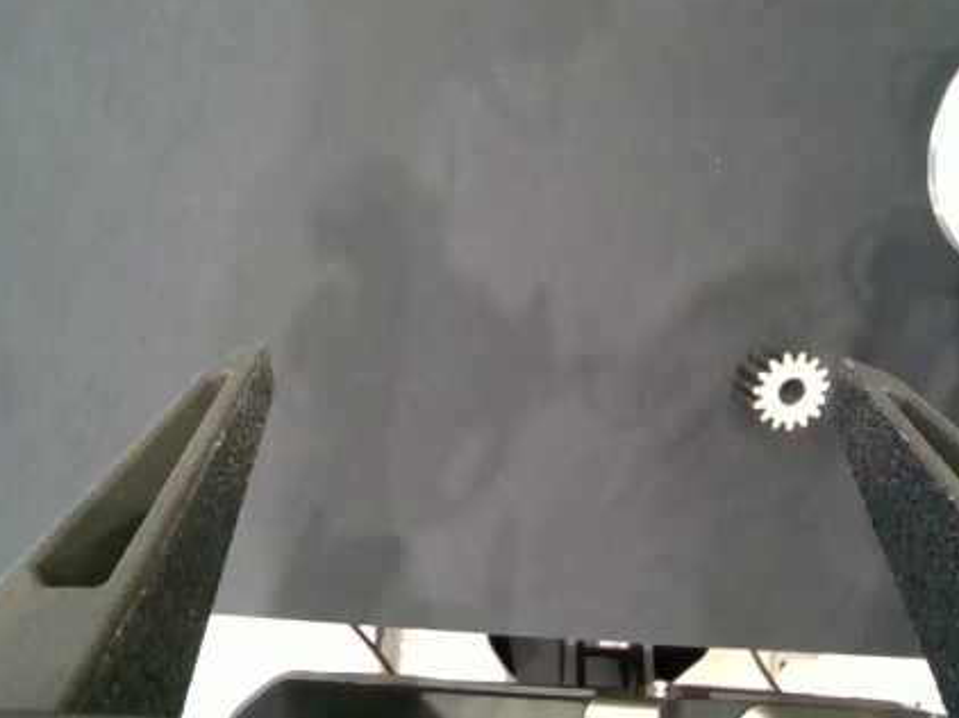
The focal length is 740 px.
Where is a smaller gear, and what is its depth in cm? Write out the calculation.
Pixel: (780, 385)
Opposite edges: (781, 355), (781, 428)
Apparent size = 428 - 355 = 73 px
Real size ≈ 3.8 cm
Distance = focal length · real size / apparent size = 740 · 3.8 / 73 = 38.5 cm
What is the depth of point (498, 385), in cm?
38.9
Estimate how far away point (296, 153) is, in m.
0.35
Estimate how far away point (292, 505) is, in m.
0.40
